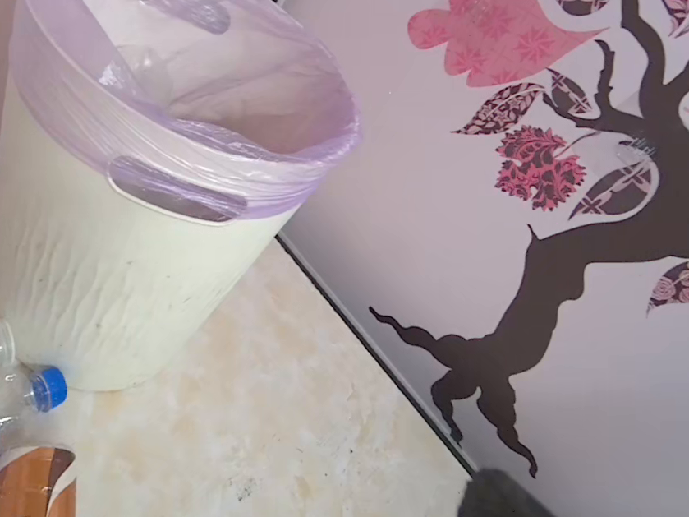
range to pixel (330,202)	79.7 centimeters
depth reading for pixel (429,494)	66.1 centimeters
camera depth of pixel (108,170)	30.0 centimeters
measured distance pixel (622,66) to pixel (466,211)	20.3 centimeters
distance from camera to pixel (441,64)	66.7 centimeters
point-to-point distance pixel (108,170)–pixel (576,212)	50.3 centimeters
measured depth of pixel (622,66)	58.8 centimeters
